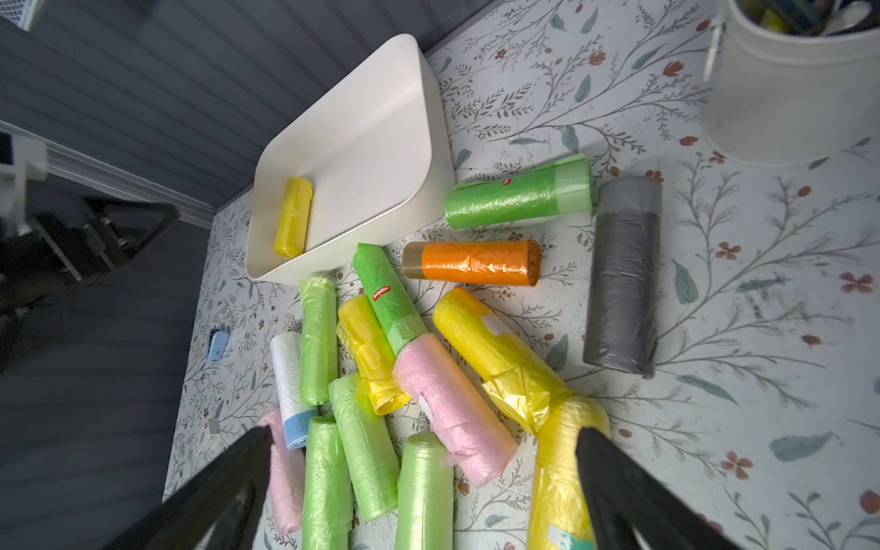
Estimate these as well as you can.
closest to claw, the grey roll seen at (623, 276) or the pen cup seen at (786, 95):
The grey roll
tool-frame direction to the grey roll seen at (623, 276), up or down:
Down
